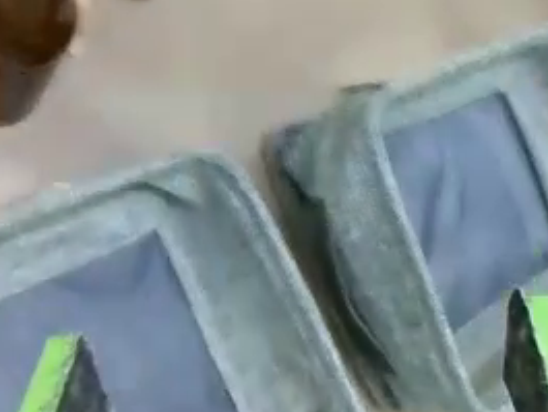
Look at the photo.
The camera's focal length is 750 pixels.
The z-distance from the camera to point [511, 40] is 526 millimetres.
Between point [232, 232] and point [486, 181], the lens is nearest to point [232, 232].
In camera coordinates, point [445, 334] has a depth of 435 millimetres.
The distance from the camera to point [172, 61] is 505 millimetres.
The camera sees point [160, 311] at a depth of 453 millimetres.
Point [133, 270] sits 450 millimetres from the camera.
